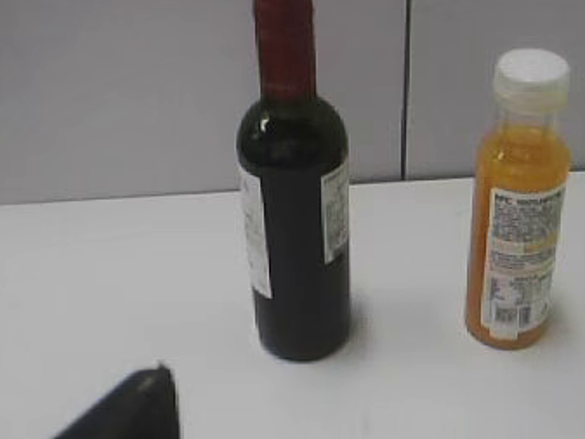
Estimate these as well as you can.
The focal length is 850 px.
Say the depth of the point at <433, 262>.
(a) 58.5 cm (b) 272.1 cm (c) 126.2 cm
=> a
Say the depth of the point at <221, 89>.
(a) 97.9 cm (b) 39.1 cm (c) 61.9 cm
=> c
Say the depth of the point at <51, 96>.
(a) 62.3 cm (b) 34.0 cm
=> a
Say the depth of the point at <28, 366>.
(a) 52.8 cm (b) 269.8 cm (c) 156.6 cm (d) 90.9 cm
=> a
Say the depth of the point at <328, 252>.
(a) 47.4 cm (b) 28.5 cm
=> a
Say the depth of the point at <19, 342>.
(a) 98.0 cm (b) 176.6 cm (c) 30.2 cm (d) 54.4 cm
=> d
